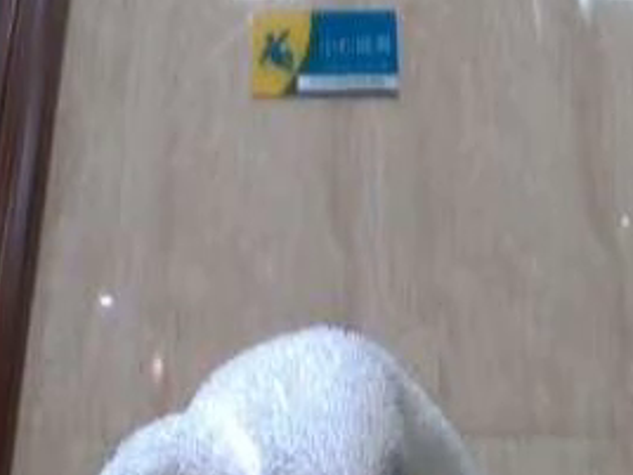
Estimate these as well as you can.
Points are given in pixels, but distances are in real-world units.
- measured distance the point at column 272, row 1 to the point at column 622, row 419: 15.3 in
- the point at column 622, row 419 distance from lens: 21.7 in
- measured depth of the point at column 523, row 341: 22.5 in
